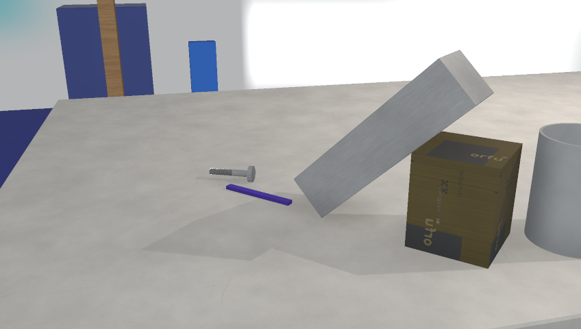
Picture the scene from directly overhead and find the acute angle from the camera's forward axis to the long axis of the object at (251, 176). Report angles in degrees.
78 deg.
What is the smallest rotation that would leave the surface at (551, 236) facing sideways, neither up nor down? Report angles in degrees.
0 deg.
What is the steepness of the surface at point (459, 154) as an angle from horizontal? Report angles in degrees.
0 deg.
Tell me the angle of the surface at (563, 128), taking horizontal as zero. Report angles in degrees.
90 deg.
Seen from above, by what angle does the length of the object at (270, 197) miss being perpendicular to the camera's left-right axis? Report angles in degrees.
56 deg.
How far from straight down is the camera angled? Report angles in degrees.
70 deg.
